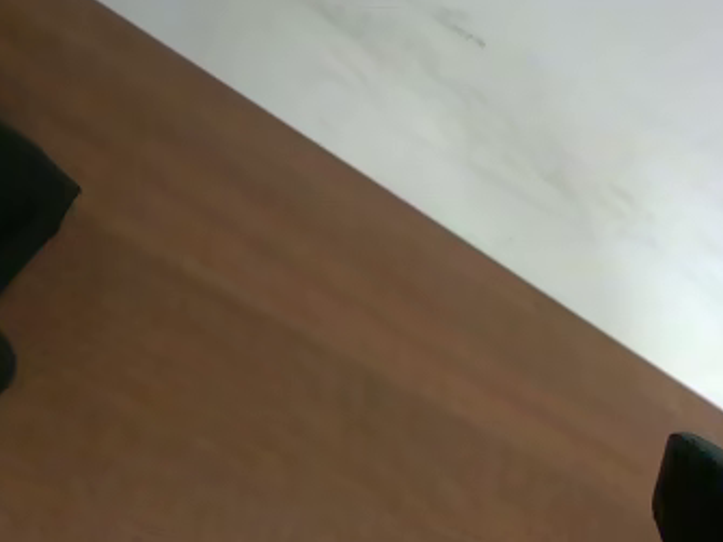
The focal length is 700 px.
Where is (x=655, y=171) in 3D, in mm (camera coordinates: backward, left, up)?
(-497, -204, 70)

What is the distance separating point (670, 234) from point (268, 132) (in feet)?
1.048

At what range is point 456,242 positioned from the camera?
622 mm

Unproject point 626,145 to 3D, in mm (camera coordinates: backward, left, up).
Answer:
(-483, -180, 86)

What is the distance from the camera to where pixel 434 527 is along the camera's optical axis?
0.528 meters

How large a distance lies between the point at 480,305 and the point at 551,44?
0.838 ft

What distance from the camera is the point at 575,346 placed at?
675 millimetres

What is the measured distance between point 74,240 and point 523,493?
1.312 ft

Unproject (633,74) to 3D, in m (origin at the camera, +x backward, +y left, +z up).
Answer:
(-0.430, -0.166, 0.121)

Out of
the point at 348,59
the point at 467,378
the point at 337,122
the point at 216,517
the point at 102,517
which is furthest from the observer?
the point at 467,378

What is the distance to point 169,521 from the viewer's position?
0.418 metres

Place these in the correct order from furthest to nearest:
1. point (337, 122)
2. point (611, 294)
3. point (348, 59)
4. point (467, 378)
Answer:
1. point (611, 294)
2. point (467, 378)
3. point (337, 122)
4. point (348, 59)

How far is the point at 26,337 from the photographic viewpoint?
400 millimetres

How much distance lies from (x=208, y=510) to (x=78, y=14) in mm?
346

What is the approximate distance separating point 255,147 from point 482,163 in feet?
0.566

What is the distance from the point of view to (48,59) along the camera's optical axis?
1.478 ft

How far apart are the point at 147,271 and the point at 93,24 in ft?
0.600

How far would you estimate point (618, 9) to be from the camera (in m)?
0.395

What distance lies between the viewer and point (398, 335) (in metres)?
0.557

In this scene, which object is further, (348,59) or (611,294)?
(611,294)

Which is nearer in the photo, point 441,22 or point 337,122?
point 441,22

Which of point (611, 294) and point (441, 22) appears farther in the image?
point (611, 294)

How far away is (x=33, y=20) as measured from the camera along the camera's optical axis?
1.480ft
